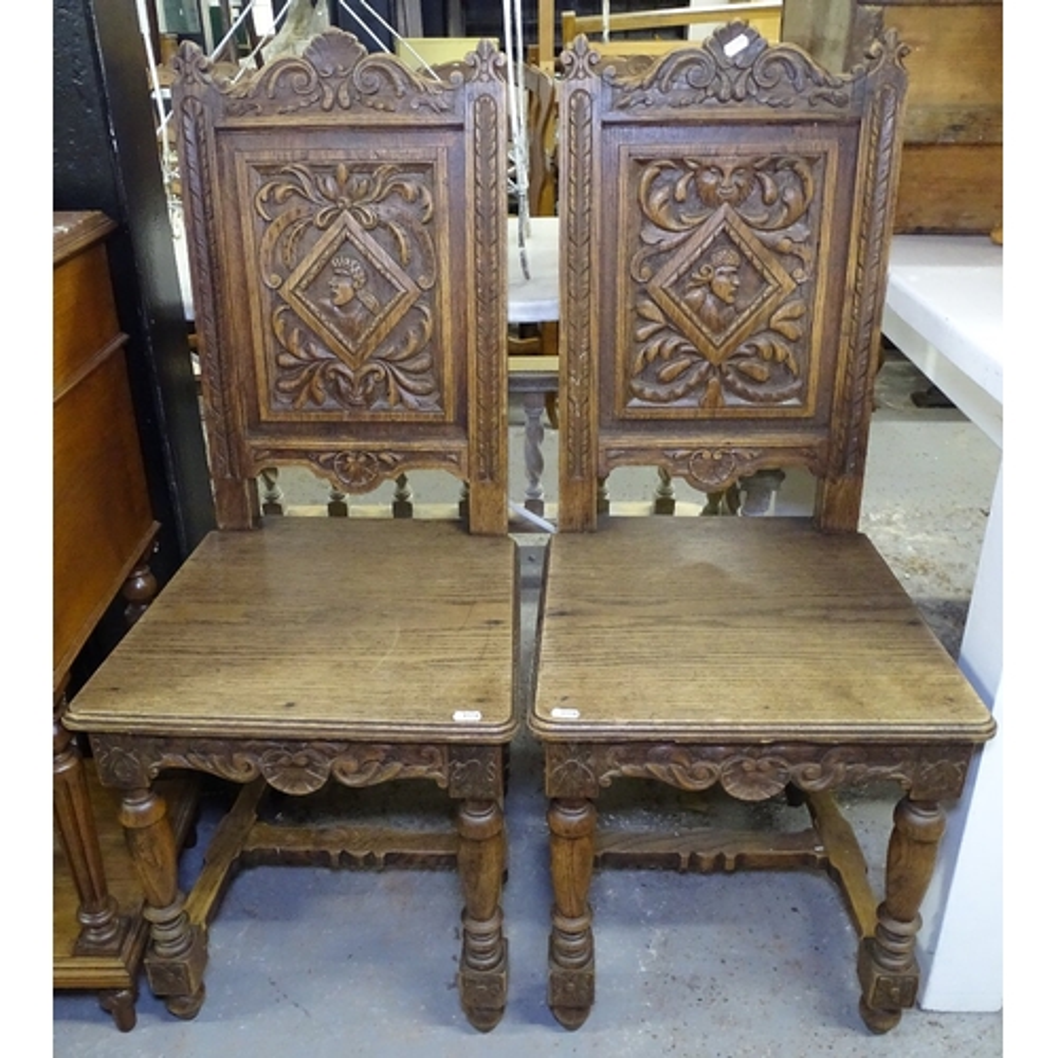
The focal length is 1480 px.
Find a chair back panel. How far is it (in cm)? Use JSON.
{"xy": [724, 265], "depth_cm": 179.3}
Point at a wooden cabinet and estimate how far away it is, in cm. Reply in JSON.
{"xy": [79, 606], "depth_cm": 169.0}
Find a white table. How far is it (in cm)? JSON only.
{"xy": [972, 381], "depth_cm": 171.7}
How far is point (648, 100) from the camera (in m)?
1.731
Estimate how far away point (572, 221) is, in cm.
176.7
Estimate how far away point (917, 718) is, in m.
1.551
